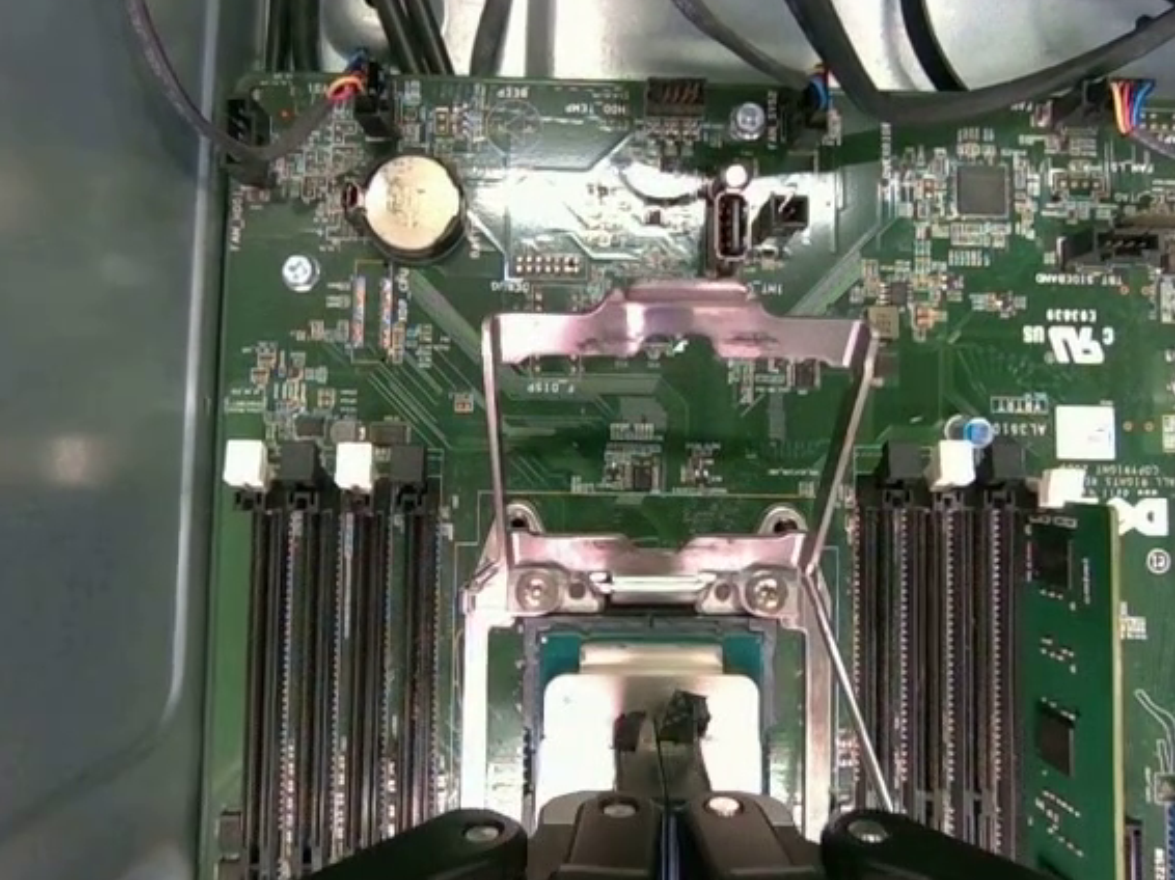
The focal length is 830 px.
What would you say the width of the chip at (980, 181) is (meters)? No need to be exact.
0.01 m
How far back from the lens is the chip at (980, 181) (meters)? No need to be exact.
0.18 m
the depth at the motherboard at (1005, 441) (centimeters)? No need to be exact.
16 cm
